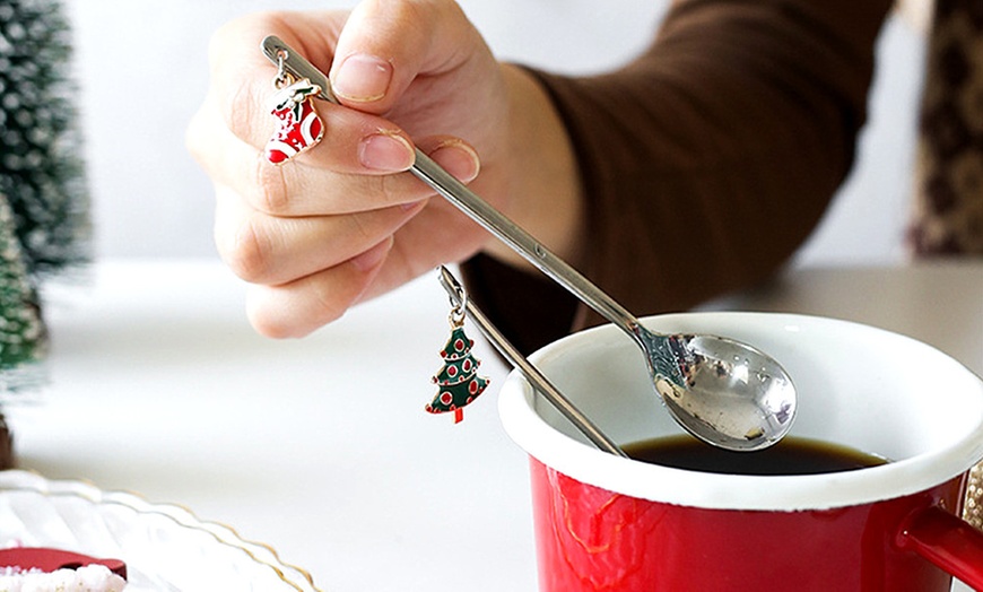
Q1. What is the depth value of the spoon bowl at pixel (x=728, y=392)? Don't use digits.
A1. thirty-eight centimetres

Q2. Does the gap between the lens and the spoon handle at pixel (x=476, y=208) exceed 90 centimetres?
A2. no

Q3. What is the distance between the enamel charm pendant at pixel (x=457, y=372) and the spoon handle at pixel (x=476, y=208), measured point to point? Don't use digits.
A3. four centimetres

